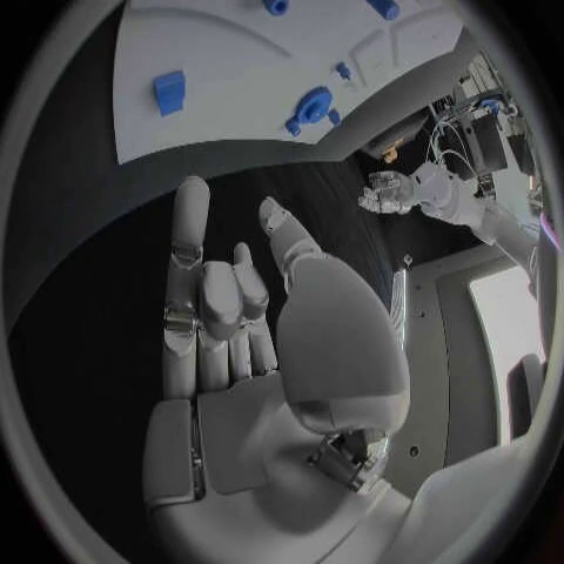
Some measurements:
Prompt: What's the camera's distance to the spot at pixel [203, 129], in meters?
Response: 0.12 m

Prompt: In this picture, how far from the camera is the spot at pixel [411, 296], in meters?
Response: 2.12 m

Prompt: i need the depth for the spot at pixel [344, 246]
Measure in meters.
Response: 1.33 m

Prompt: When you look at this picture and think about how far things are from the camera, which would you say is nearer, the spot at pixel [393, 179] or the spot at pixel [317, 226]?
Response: the spot at pixel [393, 179]

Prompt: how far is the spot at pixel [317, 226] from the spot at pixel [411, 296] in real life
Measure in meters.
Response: 2.30 m

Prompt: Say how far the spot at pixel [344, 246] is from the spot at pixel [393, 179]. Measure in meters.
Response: 1.07 m

